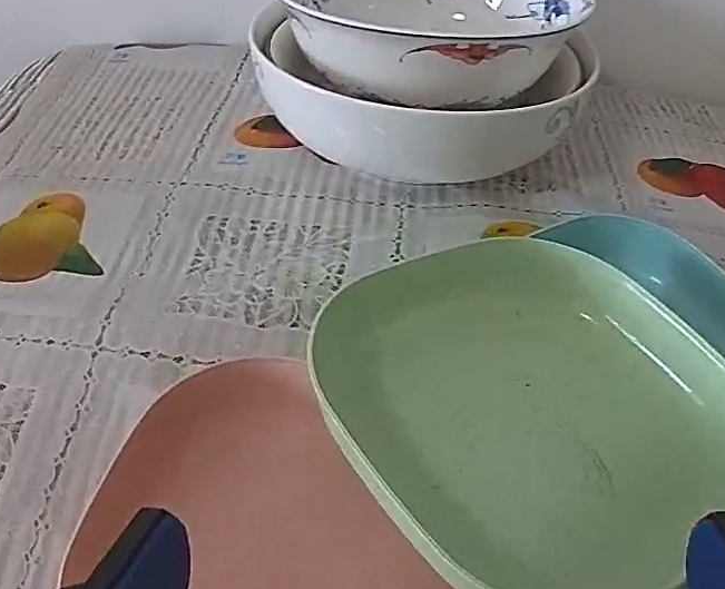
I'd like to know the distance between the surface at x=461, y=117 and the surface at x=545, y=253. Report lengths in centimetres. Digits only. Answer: 8.1
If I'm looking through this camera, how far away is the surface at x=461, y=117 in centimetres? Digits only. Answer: 30.1
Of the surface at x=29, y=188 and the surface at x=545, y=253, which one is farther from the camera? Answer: surface at x=29, y=188
